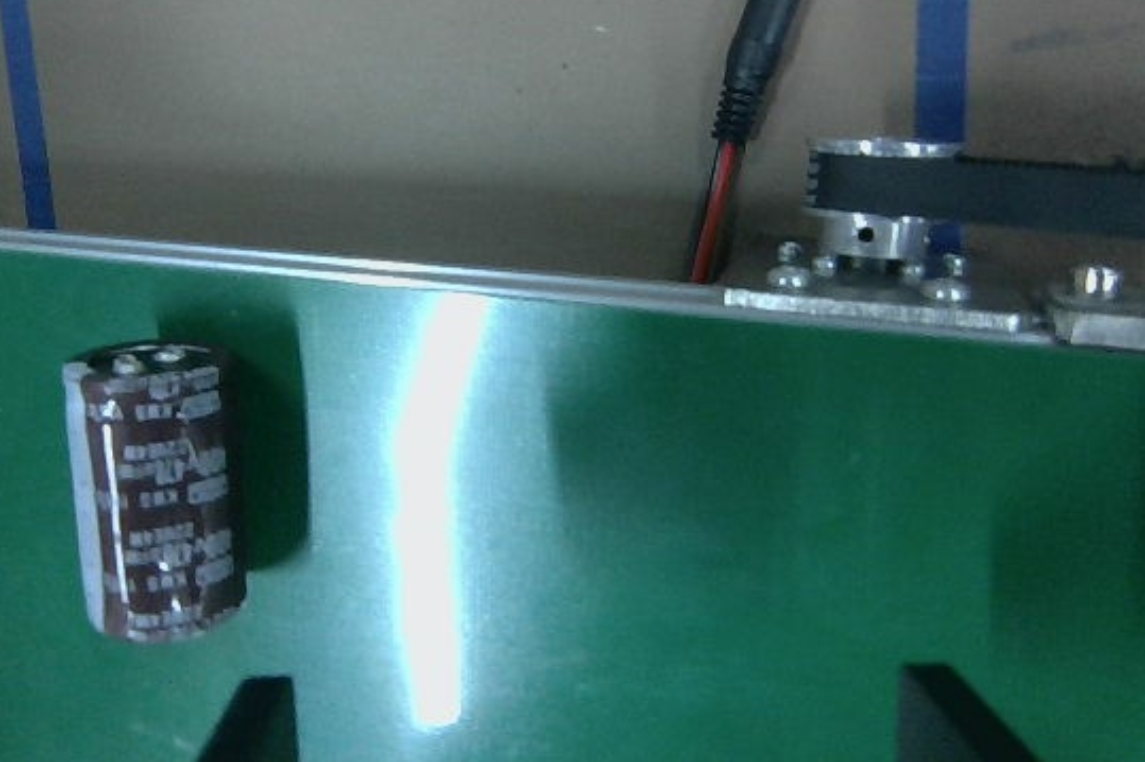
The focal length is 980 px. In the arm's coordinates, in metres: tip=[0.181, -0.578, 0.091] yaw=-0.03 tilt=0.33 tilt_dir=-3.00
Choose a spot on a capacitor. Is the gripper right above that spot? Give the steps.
Capacitor: at (151, 438)
Spot straight below the gripper: (624, 623)
Offset right in the picture: about -0.085 m
Offset up in the picture: about 0.035 m
Picture right, in the arm's axes = (cos(yaw), sin(yaw)) = (cos(-0.03), sin(-0.03)) = (1.000, -0.030)
Picture up, in the arm's axes = (-sin(yaw), cos(yaw)) = (0.030, 1.000)
Move = offset right * picture right + offset up * picture up = -0.085 * (1.000, -0.030) + 0.035 * (0.030, 1.000) = (-0.084, 0.038) m
New position = tip + move = (0.181, -0.578) + (-0.084, 0.038) = (0.097, -0.540) m
Length of the move = sqrt((-0.084)^2 + 0.038^2) = 0.092 m
Lined up (within 0.02 m)? 0.092 >= 0.02, so no
